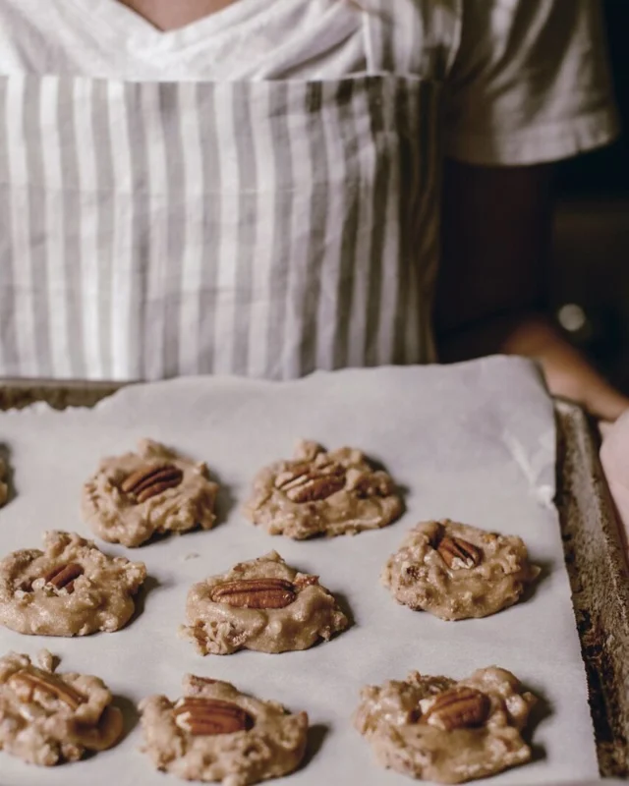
Can you estimate how long the pecan half @ (256, 593) is?
Answer: 0.032 m
Work out how far the pecan half @ (256, 593) is from the camera's viewpoint.
Answer: 0.575 m
